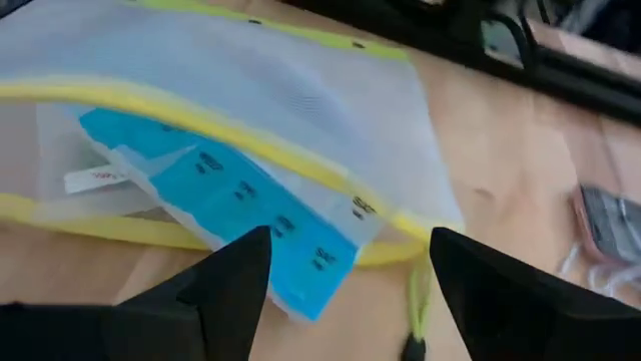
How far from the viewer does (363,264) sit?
20.4cm

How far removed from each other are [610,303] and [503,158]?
10.06 inches

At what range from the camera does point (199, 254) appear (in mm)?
187

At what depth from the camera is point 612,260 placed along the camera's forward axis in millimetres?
243

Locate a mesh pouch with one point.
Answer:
(230, 110)

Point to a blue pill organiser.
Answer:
[230, 196]

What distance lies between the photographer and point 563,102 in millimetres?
361

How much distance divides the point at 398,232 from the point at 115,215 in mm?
172

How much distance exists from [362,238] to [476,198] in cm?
11.6

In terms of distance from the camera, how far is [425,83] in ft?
1.068

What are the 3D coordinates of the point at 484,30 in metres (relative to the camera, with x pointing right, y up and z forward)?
(0.173, 0.161, 0.345)

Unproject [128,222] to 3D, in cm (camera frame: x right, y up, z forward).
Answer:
(-10.9, -2.3, 18.3)

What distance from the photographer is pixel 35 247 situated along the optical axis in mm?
170

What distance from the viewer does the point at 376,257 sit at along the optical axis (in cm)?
20.5

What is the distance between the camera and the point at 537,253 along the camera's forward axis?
238 millimetres

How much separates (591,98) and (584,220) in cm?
17.6

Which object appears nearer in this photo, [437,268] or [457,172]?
[437,268]

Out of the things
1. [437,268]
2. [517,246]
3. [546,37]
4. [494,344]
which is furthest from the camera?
[546,37]

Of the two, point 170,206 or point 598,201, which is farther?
point 598,201
